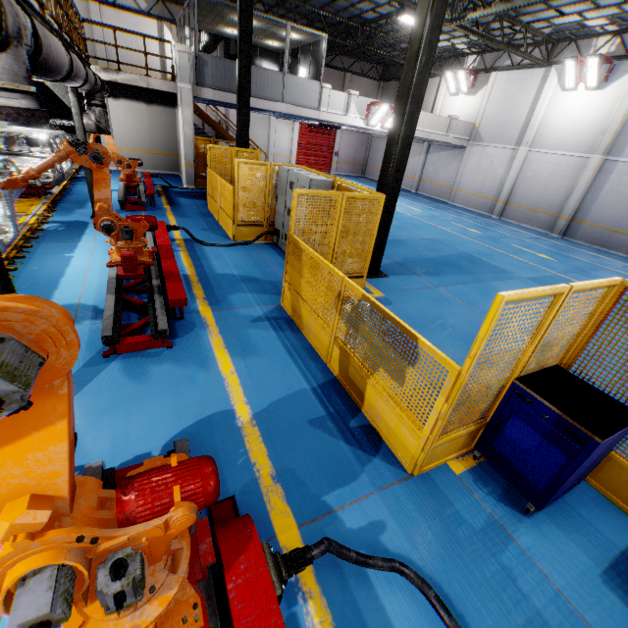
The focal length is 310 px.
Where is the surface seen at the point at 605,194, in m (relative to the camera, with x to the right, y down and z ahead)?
(14.53, -5.93, 15.62)

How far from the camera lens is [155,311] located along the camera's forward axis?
201 inches

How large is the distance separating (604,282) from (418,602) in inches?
132

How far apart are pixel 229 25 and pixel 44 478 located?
20662 mm

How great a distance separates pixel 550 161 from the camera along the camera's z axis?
17.5 m

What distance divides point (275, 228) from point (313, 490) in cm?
782

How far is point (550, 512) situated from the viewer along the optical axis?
333 centimetres

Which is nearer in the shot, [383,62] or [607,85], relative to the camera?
[607,85]

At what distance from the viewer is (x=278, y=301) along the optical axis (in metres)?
6.53

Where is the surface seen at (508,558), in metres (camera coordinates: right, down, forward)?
(1.79, 2.24, 2.88)

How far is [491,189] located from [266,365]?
22110mm

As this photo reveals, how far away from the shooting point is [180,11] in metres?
20.7

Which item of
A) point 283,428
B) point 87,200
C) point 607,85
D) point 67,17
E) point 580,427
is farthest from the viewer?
point 607,85

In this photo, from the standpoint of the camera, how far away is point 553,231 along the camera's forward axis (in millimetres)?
17594

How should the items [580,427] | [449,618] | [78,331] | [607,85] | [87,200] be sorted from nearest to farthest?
[449,618] < [580,427] < [78,331] < [87,200] < [607,85]

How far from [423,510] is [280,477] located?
58.3 inches

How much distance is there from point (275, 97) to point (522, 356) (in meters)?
16.8

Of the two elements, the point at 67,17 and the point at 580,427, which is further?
the point at 67,17

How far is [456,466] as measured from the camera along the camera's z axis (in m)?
3.66

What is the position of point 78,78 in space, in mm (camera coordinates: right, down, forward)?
(-3579, -3579, 4762)

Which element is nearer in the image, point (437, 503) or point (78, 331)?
point (437, 503)

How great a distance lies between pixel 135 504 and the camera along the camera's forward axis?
5.67 ft

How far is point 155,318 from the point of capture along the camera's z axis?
4.94 m
